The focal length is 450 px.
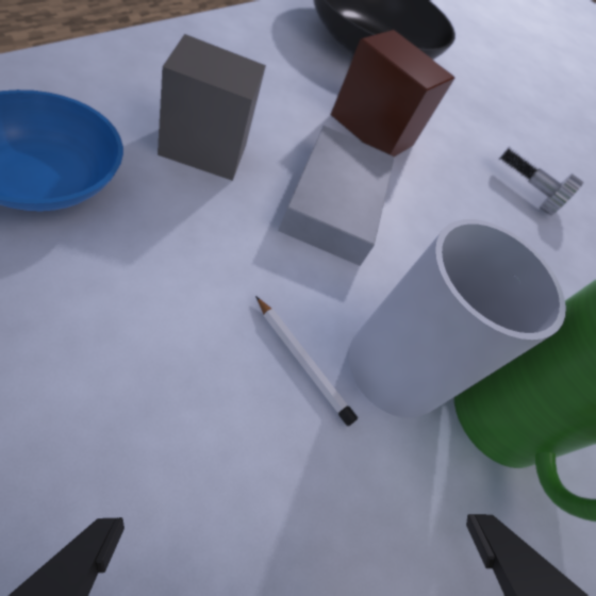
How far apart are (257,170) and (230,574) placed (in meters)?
0.260

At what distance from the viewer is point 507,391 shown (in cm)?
23.5

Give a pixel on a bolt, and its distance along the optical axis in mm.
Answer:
(544, 182), 412 mm

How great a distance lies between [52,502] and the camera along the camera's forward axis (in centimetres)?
18.8

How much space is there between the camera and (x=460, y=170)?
423 mm

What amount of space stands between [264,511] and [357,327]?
4.86 inches

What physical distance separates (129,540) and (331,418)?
0.112 m

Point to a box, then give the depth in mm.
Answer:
(340,197), 312 mm

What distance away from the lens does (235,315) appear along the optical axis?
0.264 metres

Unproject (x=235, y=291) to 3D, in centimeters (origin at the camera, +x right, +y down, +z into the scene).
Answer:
(-3.8, -0.4, 27.3)

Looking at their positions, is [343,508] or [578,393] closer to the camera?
[578,393]

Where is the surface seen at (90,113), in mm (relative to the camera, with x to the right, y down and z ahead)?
(-131, -117, 282)

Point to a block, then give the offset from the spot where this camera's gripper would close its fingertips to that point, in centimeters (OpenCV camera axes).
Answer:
(207,105), offset (-5.6, -18.8, 14.3)

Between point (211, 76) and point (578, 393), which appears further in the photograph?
point (211, 76)

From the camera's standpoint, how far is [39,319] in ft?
0.749

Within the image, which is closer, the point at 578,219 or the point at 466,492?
the point at 466,492

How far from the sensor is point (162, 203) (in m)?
0.294

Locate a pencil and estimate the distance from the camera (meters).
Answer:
(309,364), 0.252 meters

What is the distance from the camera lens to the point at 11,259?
0.793 feet

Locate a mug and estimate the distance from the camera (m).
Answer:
[443,330], 0.196 m

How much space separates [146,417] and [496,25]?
2.469 feet

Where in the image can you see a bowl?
(53, 150)

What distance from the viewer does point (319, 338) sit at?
0.894 ft
